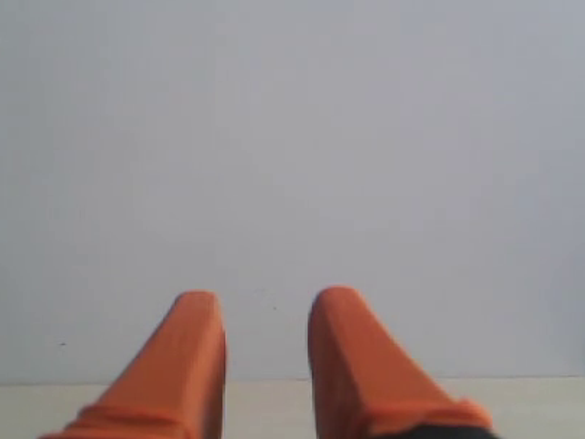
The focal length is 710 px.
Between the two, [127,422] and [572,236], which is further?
[572,236]

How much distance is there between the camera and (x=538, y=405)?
0.725 m

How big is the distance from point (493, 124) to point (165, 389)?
0.613m

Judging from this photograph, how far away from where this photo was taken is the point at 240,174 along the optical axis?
0.653 meters

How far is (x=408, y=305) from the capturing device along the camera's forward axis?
2.356 ft

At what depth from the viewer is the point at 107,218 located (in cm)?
66.0

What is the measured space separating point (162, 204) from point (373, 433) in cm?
59.5

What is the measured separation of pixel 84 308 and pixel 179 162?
0.174 meters

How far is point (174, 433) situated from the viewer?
0.078 m

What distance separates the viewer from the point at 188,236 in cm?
67.2

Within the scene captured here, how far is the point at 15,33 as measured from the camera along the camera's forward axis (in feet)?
1.927

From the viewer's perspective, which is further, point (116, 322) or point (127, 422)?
point (116, 322)

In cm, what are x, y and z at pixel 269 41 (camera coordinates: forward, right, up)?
(60.9, -2.0, 15.5)

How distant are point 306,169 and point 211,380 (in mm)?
557

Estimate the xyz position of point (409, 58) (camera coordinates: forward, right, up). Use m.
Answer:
(0.626, 0.104, 0.143)

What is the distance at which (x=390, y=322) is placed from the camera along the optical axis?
72.3 cm

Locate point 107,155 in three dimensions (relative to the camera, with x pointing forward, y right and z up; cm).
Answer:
(63.7, -16.8, 5.8)

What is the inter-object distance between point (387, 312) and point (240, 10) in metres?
0.326

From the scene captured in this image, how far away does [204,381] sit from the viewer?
9.6 centimetres

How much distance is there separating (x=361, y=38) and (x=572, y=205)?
0.262m
